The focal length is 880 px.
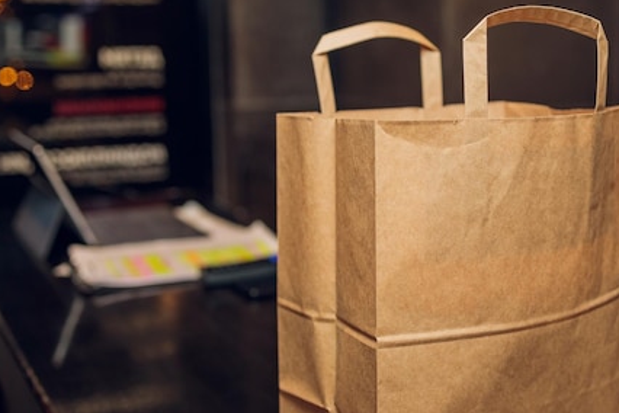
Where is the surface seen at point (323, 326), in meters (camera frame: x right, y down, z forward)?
(0.01, 0.10, 0.73)

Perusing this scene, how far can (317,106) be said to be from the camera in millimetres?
3191

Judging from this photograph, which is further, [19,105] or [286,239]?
[19,105]

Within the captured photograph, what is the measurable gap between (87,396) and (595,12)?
1.63 metres

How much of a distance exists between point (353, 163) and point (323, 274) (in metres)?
0.11

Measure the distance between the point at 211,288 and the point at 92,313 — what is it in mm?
198

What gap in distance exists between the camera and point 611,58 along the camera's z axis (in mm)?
2083

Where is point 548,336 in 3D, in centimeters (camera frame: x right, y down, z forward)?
(19, 11, 71)

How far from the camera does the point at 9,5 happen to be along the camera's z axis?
291 centimetres

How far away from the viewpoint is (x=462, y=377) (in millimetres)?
669

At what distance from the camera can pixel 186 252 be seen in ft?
5.53

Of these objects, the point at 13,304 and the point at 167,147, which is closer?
the point at 13,304

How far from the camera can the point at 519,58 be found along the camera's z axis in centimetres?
235

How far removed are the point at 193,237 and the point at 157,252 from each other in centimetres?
13

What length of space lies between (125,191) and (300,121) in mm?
2514

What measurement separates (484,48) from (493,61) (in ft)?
6.04

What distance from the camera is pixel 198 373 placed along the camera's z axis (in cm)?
111

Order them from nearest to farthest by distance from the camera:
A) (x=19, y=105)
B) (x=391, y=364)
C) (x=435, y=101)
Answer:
1. (x=391, y=364)
2. (x=435, y=101)
3. (x=19, y=105)

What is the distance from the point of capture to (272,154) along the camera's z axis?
326 centimetres

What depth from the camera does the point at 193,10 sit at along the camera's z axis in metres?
3.23

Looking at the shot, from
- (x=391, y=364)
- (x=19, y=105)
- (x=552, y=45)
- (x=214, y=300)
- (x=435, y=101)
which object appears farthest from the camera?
(x=19, y=105)

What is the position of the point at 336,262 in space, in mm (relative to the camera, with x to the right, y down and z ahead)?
(22, 45, 711)
